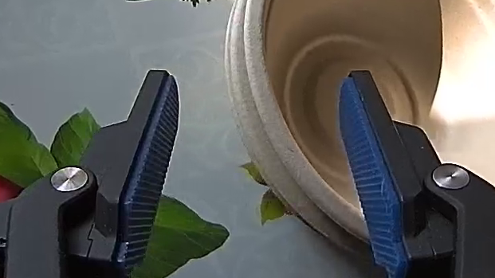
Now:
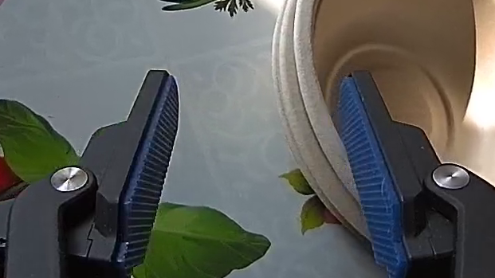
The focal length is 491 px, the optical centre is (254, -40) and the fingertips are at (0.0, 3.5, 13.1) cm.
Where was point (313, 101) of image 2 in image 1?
[262, 90]
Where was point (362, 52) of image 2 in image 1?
[325, 43]
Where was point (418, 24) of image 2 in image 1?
[384, 15]
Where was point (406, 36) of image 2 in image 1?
[372, 27]
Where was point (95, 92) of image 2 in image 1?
[55, 79]
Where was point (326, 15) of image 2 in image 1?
[285, 4]
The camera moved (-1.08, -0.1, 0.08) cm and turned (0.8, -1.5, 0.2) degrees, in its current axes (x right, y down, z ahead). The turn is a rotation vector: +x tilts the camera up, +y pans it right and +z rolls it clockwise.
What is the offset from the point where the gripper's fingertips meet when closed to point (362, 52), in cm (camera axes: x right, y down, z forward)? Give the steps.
Same point in image 1: (325, 43)
Lens distortion: too large to triangulate
Estimated depth ≈ 19.1 cm
Right of the camera ≈ 4.3 cm
Down from the camera ≈ 3.7 cm
Offset = (right, down, depth) - fingertips = (4.3, 3.7, 19.1) - (0.0, 3.5, 13.1) = (4.3, 0.2, 6.0) cm
Between the fingers? no
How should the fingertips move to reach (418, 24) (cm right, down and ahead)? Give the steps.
Same point in image 1: (384, 15)
Lens distortion: too large to triangulate
Estimated depth ≈ 19.9 cm
Right of the camera ≈ 7.0 cm
Down from the camera ≈ 2.7 cm
Offset = (right, down, depth) - fingertips = (7.0, 2.7, 19.9) - (0.0, 3.5, 13.1) = (7.0, -0.8, 6.8) cm
Between the fingers? no
